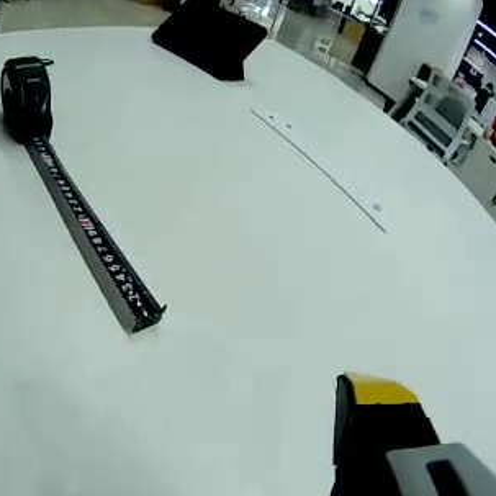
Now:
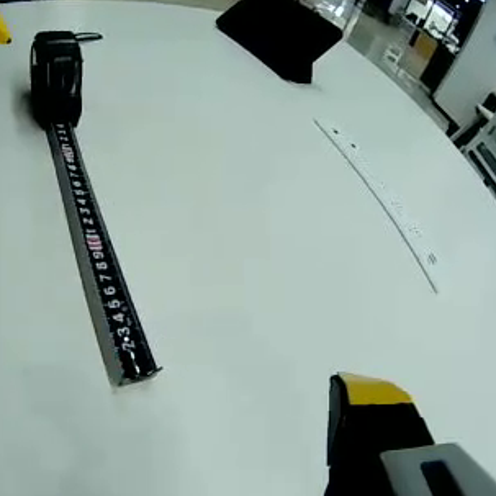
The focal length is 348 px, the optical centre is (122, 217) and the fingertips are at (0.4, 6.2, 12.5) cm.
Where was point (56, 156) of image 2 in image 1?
[38, 162]
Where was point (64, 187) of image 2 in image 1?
[51, 187]
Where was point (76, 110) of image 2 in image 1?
[47, 124]
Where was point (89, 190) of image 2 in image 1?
[72, 186]
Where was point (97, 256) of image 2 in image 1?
[92, 235]
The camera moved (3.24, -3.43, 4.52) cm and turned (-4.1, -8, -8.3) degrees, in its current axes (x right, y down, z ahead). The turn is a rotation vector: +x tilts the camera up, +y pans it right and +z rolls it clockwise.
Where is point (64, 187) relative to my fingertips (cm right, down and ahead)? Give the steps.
Match in image 1: (51, 187)
Lens distortion: small
Without the rotation = (51, 187) rotated by (4.1, 8, 8.3) degrees = (107, 156)
Disparity in x = 107 - 64 = 43 px
Pixels from centre = 107 - 122 = -15 px
Depth = (focal length · move right - pixels from centre · move ahead) / disparity = (348 · 3.24 - (-15) · 4.52) / 43 = (1127.52 - (-67.8)) / 43 = 1195.32 / 43 = 27.8 cm
Right of the camera = (x - centre x) · depth / focal length = (64 - 122) · 27.8 / 348 = -4.6 cm
Down from the camera = (y - centre y) · depth / focal length = (187 - 217) · 27.8 / 348 = -2.4 cm
From the fingertips = (right, down, depth) - fingertips = (-4.6, -2.4, 27.8) - (0.4, 6.2, 12.5) = (-5.0, -8.6, 15.3) cm
Between the fingers? no
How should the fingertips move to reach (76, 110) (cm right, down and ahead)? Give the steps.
Match in image 1: (47, 124)
Lens distortion: small
Without the rotation = (47, 124) rotated by (4.1, 8, 8.3) degrees = (111, 92)
Disparity in x = 111 - 76 = 35 px
Pixels from centre = 111 - 122 = -11 px
Depth = (focal length · move right - pixels from centre · move ahead) / disparity = (348 · 3.24 - (-11) · 4.52) / 35 = (1127.52 - (-49.72)) / 35 = 1177.24 / 35 = 33.6 cm
Right of the camera ≈ -4.6 cm
Down from the camera ≈ -10.8 cm
From the fingertips = (right, down, depth) - fingertips = (-4.6, -10.8, 33.6) - (0.4, 6.2, 12.5) = (-5.0, -17.0, 21.1) cm
Between the fingers? no
